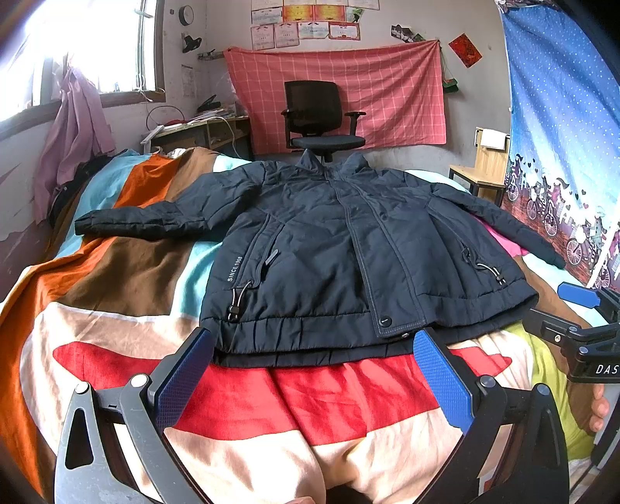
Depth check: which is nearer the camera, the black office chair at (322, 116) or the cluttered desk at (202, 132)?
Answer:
The cluttered desk, by the look of it.
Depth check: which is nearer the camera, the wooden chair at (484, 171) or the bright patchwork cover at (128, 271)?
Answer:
The bright patchwork cover, by the look of it.
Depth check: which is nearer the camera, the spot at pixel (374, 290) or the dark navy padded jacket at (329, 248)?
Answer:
The spot at pixel (374, 290), by the look of it.
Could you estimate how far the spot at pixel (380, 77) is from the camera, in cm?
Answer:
150.5 centimeters, roughly.
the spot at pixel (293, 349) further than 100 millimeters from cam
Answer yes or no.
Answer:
Yes.
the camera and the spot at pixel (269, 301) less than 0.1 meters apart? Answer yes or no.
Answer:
No.
